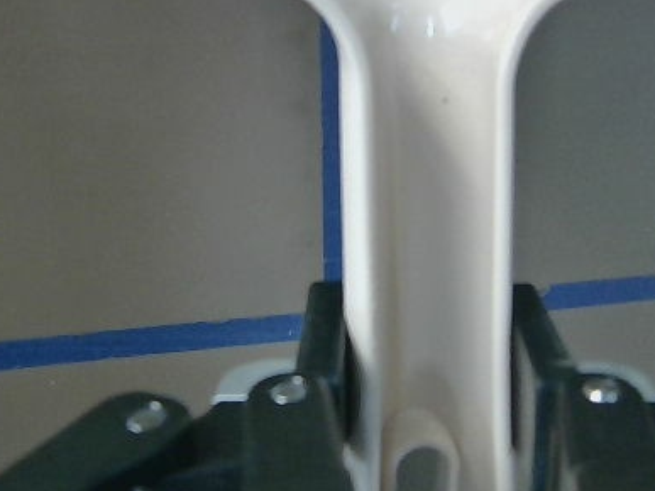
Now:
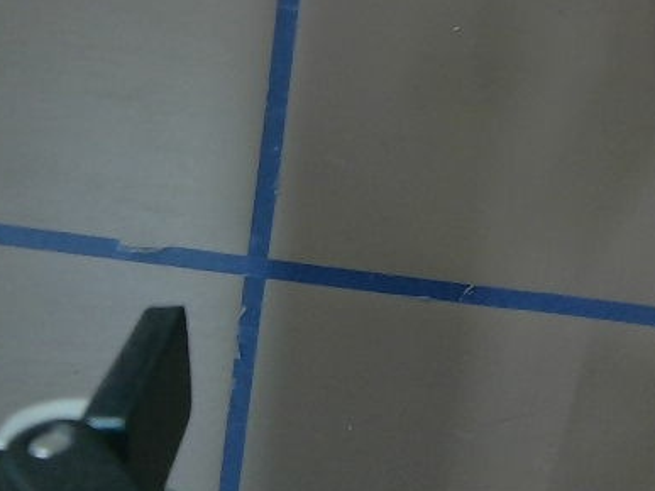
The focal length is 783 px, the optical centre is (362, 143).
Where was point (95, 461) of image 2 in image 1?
on the gripper
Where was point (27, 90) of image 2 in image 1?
out of view
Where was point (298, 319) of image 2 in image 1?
out of view
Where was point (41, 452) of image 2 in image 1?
on the gripper
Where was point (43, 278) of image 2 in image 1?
out of view
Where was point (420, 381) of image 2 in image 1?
out of view
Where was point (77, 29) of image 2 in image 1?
out of view
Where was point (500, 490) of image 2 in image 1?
out of view
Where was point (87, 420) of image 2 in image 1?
on the gripper
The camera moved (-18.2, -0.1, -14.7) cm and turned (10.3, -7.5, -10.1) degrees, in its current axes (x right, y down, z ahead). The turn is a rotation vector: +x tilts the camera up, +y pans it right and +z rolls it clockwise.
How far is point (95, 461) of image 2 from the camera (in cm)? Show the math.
Match in image 1: it moves with the camera, so can't triangulate
Depth ≈ 9.2 cm
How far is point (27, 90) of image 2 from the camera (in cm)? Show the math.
Match in image 1: out of view, so can't triangulate
Depth ≈ 33.7 cm
